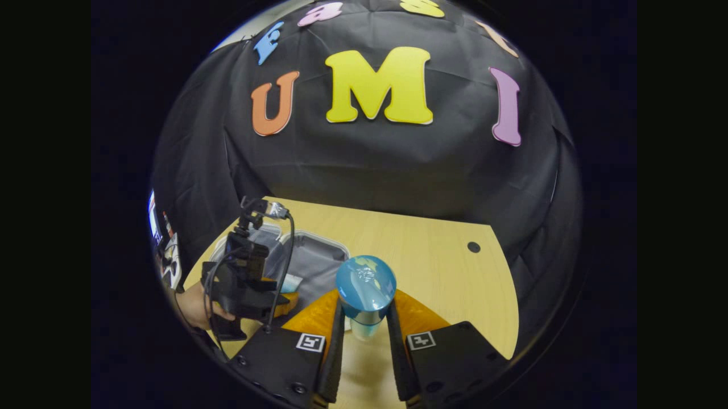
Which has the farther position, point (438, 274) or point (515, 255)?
point (515, 255)

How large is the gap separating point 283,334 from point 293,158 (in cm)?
72.3

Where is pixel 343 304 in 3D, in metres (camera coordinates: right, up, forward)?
(-0.011, -0.058, 0.104)

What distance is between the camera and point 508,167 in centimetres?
48.4

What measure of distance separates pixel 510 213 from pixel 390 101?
661mm

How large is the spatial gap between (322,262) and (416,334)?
1.367 ft

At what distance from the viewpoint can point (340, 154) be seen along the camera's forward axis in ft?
2.047

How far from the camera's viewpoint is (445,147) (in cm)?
51.6

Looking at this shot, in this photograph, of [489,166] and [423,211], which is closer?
[489,166]

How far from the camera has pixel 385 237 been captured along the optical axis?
0.556 metres

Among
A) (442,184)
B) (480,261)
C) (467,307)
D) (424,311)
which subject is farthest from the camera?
(442,184)

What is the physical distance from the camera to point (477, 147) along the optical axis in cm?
48.2

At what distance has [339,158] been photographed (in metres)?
0.634

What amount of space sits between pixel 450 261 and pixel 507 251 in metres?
0.536

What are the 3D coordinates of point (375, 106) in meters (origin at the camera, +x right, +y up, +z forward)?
(0.049, 0.422, 0.496)

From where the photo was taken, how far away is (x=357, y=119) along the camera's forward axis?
0.536 m

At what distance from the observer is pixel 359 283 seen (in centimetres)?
9.9

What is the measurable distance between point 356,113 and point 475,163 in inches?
17.48

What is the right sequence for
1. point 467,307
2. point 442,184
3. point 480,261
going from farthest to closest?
1. point 442,184
2. point 480,261
3. point 467,307

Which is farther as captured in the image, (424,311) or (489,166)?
(489,166)

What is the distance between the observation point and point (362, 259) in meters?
0.110

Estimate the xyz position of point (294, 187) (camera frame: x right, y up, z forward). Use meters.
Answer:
(-0.281, 0.165, 0.751)

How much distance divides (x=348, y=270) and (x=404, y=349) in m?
0.060
